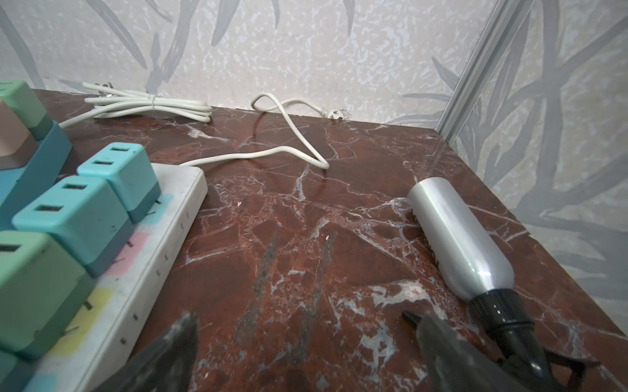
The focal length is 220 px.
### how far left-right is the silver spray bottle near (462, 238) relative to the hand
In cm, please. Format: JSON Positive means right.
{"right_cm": 13.7}

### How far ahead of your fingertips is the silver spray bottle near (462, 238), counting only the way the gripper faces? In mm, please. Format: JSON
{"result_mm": 93}

